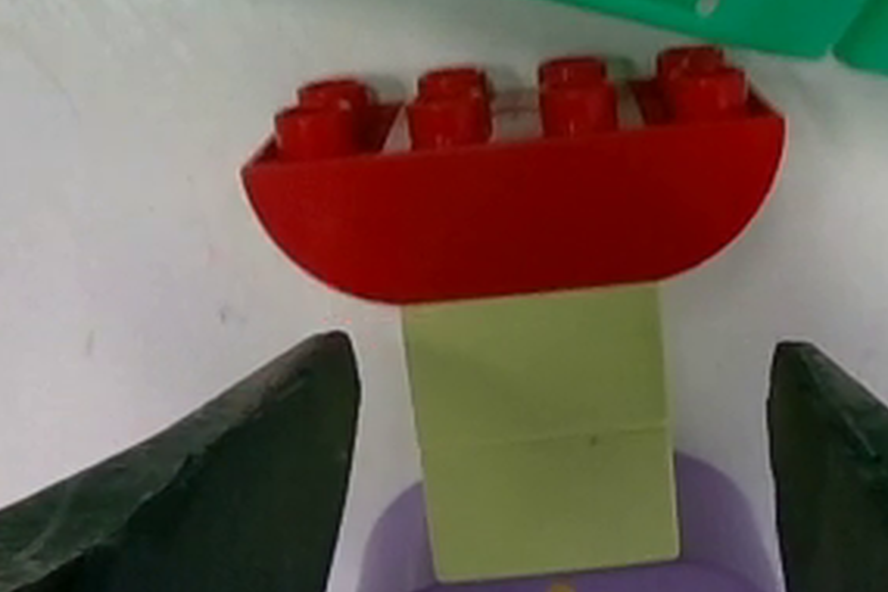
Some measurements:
Is the yellow-green brick seen at column 540, row 444 thinner than 56 mm across?
Yes.
Should the red curved brick seen at column 515, row 172 go down or up in the frame in order to reach the yellow-green brick seen at column 540, row 444?
Down.
